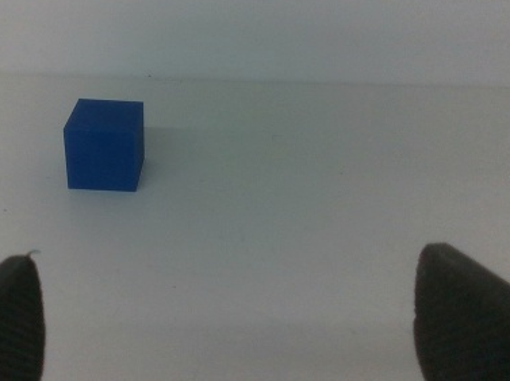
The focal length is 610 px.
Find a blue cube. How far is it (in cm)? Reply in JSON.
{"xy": [104, 135], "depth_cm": 43.1}
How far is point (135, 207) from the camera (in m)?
0.44
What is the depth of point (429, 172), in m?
0.49
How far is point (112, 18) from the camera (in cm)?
60.8
